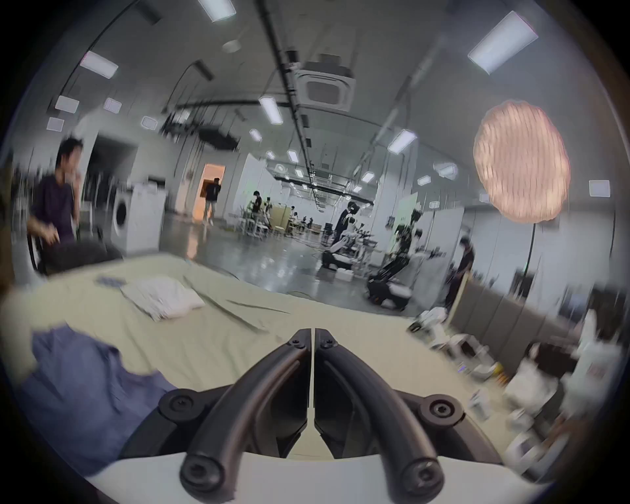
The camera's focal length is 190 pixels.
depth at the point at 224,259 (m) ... 2.73
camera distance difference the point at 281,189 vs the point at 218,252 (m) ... 4.05
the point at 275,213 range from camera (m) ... 6.60
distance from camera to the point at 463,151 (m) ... 4.27
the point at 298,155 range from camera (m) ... 6.91
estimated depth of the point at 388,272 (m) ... 2.69
